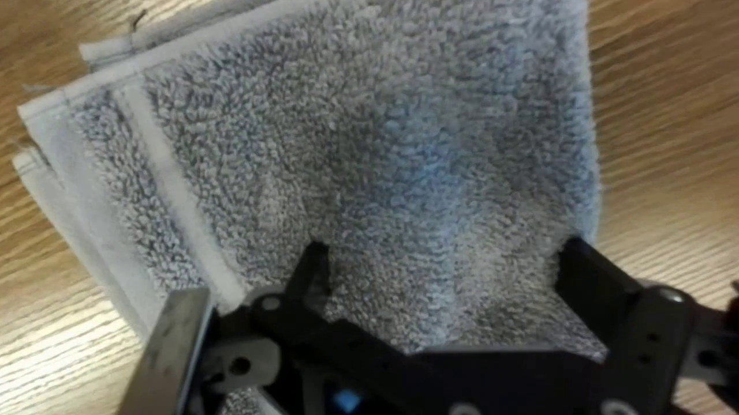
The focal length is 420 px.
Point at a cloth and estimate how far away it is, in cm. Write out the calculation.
Pixel: (365, 125)
Endpoints: (58, 178), (597, 178)
Span in pixels = 597 − 58 = 539 px
True span ≈ 18.4 cm
Distance from the camera = focal length × true span / span in pixels = 420 × 18.4 / 539 = 14.3 cm
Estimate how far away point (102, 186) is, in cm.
14.3
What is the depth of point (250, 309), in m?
0.11
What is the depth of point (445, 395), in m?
0.07
